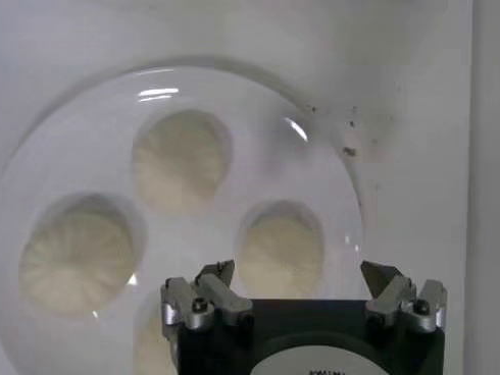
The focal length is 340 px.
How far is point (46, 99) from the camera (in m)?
0.288
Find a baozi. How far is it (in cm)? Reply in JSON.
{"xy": [280, 250], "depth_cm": 32.8}
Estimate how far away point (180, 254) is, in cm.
30.7
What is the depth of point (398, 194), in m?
0.363
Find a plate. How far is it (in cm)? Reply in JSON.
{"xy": [76, 131], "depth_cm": 27.8}
